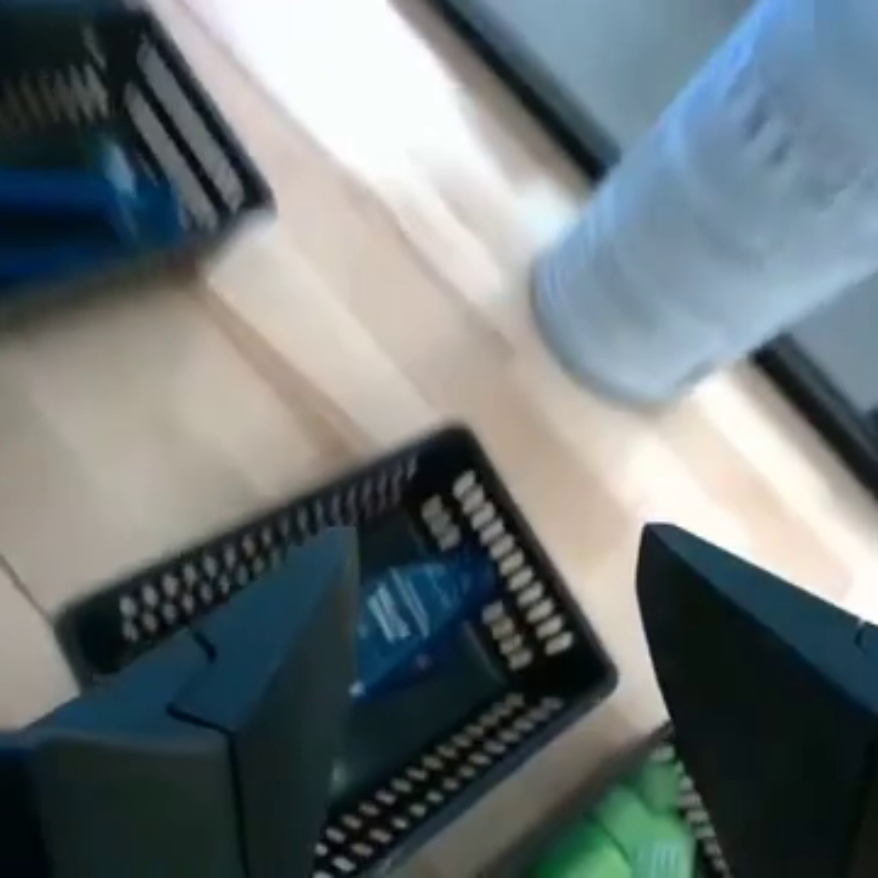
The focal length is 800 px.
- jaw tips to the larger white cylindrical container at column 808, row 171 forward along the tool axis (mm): 187
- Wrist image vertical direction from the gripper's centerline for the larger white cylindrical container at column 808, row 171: up
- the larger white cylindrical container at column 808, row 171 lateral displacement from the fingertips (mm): right: 113
